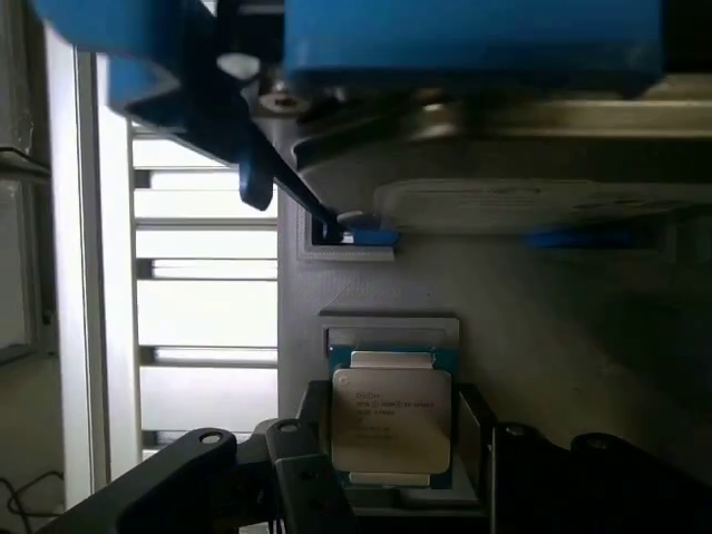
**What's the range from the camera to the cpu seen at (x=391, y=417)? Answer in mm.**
139 mm

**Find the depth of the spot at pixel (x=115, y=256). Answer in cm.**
19.5 cm

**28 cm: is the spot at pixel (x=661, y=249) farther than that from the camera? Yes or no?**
no

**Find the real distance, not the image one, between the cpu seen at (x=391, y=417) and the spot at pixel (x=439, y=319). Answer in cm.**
5.1 cm

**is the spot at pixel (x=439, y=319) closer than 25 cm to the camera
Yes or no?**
yes

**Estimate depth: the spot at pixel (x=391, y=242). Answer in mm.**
175 mm

